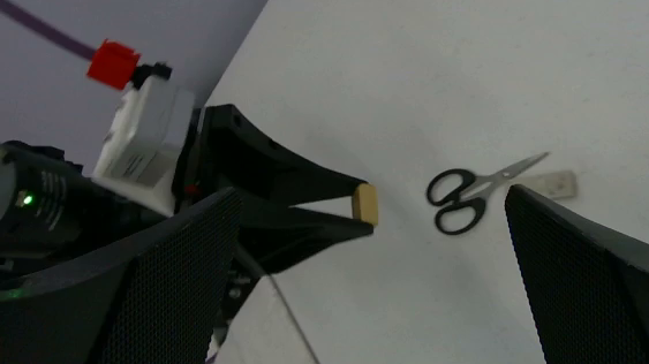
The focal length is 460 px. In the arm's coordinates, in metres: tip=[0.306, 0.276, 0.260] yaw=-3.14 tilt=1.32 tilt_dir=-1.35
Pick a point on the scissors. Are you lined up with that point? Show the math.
Scissors: at (457, 199)
Going straight down, the gripper lands at: (596, 247)
Gap right in the picture: about -0.111 m
Gap up in the picture: about 0.049 m
Picture right, in the arm's axes = (cos(yaw), sin(yaw)) = (cos(-3.14), sin(-3.14)) = (-1.000, -0.002)
Picture up, in the arm's axes = (-sin(yaw), cos(yaw)) = (0.002, -1.000)
Move = gap right * picture right + gap up * picture up = -0.111 * (-1.000, -0.002) + 0.049 * (0.002, -1.000) = (0.111, -0.049) m
Goal = tip + move = (0.306, 0.276) + (0.111, -0.049) = (0.417, 0.227) m
Length of the move = sqrt(0.111^2 + (-0.049)^2) = 0.121 m
Lined up (within 0.02 m)? 0.121 >= 0.02, so no
